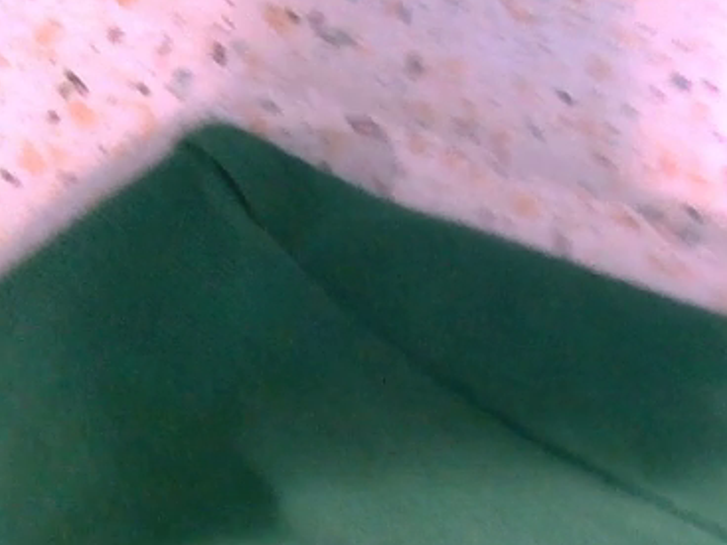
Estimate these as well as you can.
**Compute the norm of the vector from point column 224, row 431 to point column 249, row 190. Report lengths in centimeters. Round it. Don't use digits.**
three centimetres

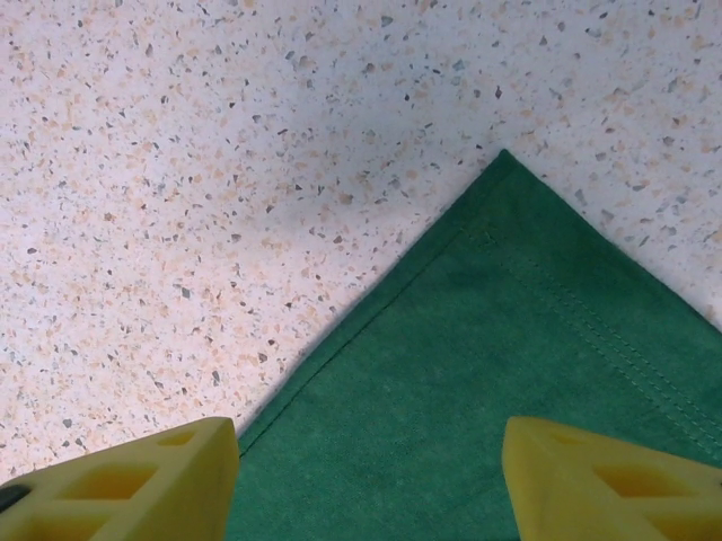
**Compute the norm of the vector from point column 195, row 80 to point column 700, row 437. Report lengths in centimeters. Round it. Don't use digits.**
nineteen centimetres

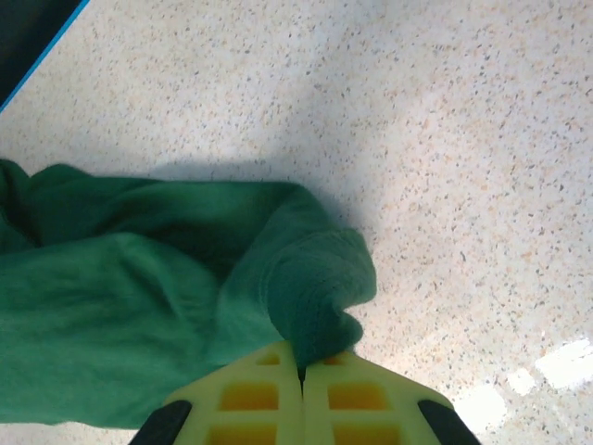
**Compute the norm of the vector from point column 561, row 389 to point column 379, row 345. Report lengths in centimeters. Round it. Don't use digits.**
fourteen centimetres

